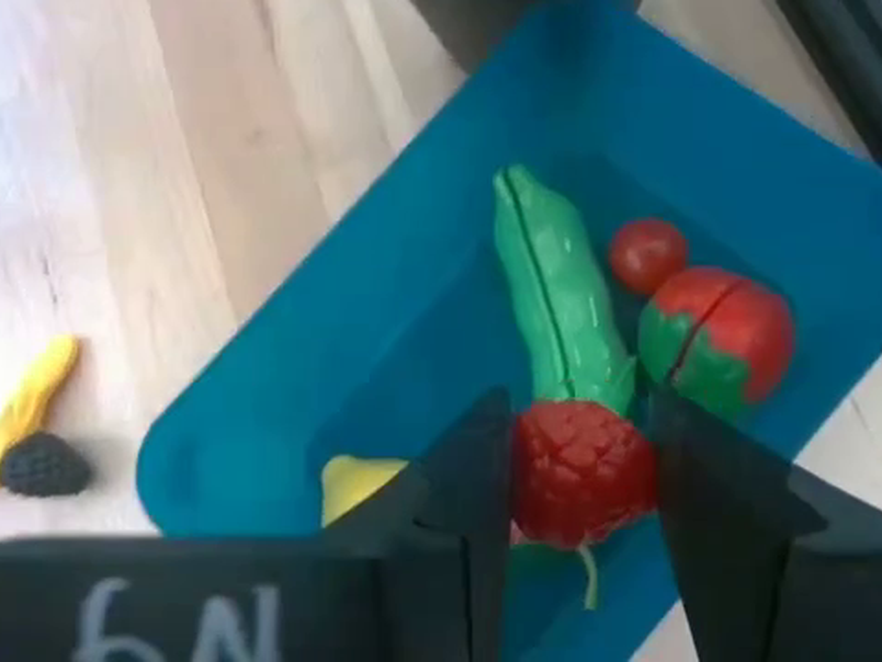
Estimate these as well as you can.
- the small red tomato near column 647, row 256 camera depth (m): 0.197
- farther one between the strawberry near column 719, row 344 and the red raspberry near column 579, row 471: strawberry
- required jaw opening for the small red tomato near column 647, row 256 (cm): 2.6
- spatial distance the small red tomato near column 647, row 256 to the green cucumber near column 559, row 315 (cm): 3.7
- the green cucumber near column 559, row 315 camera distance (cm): 18.7
